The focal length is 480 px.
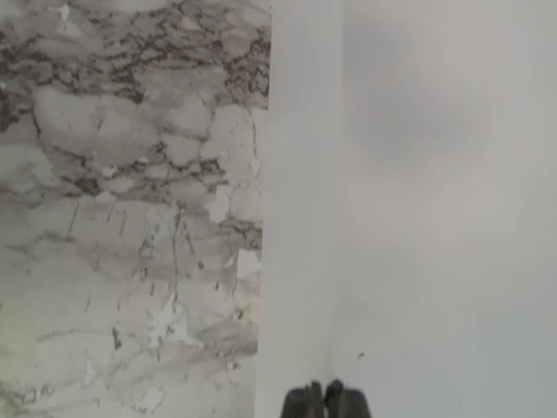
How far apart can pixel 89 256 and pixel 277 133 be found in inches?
2.89

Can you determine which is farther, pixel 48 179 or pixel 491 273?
pixel 491 273

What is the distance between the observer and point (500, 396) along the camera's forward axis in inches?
7.99

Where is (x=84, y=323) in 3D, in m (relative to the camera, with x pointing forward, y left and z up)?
(0.168, 0.062, -0.033)

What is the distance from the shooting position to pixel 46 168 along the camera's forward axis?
0.164m

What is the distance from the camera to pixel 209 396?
0.591ft

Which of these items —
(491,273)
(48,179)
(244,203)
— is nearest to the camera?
(48,179)

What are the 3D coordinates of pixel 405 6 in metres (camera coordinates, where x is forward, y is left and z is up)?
(0.203, -0.057, 0.085)

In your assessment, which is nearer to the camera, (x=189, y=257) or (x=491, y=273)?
(x=189, y=257)

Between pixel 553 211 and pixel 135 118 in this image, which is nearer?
pixel 135 118

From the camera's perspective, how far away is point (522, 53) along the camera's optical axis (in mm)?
224

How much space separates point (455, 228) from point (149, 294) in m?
0.124

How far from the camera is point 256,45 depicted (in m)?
0.187

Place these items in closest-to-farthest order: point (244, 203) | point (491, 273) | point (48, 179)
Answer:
point (48, 179) < point (244, 203) < point (491, 273)

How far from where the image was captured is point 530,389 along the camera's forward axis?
20.8cm

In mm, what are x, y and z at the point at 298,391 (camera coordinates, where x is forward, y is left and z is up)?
(96, -4, -31)

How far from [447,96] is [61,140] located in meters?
0.156

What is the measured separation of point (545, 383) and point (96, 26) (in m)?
0.226

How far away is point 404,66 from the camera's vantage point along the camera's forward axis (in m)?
0.200

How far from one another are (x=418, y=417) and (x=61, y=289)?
0.441 ft

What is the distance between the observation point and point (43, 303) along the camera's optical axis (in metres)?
0.164

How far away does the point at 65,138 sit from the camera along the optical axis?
0.543 ft

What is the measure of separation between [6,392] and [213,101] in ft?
0.354
